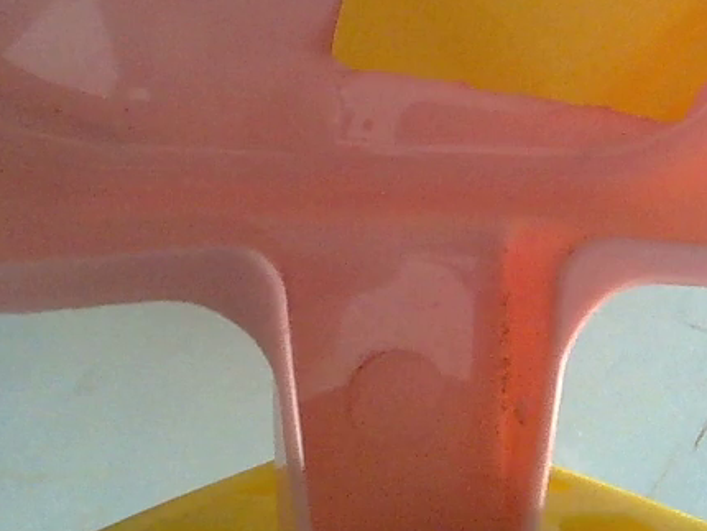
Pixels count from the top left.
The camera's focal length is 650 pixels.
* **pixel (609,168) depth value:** 7.9 cm
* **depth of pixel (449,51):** 8.3 cm
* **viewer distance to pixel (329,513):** 6.4 cm
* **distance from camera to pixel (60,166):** 7.6 cm
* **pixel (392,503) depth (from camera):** 6.4 cm
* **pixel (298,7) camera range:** 8.2 cm
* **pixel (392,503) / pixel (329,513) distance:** 0.6 cm
